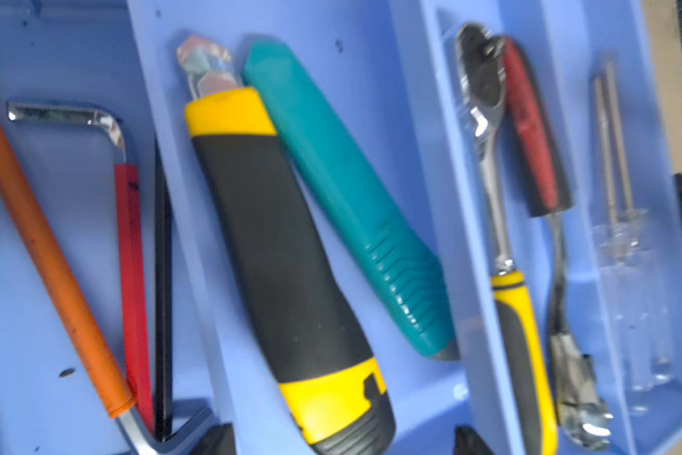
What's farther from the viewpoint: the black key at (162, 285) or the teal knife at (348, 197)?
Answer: the black key
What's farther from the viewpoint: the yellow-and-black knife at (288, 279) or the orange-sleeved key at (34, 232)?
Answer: the orange-sleeved key
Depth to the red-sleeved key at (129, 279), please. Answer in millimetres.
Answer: about 194 millimetres
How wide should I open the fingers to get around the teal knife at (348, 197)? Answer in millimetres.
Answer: about 26 millimetres
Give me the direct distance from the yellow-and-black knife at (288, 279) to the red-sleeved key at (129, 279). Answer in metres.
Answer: about 0.107 metres
